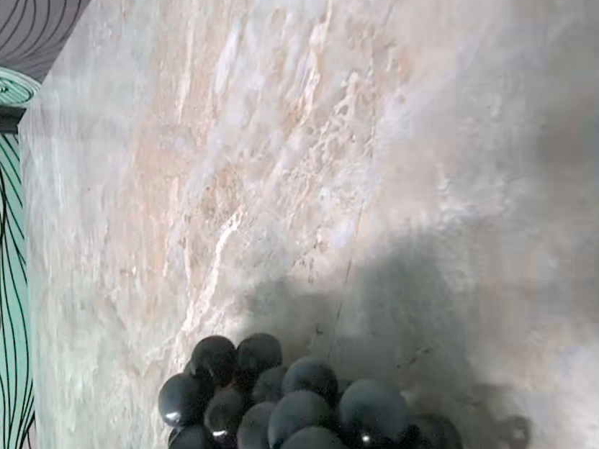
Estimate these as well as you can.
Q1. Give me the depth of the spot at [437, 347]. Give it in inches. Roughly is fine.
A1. 6 inches.

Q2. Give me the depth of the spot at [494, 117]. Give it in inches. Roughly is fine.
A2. 5 inches.

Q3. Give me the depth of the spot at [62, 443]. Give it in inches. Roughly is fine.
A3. 21 inches.

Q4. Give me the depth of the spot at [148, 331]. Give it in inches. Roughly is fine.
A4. 13 inches.

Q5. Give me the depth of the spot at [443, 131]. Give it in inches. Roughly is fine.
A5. 6 inches.

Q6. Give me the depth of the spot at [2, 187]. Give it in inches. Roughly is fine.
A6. 27 inches.

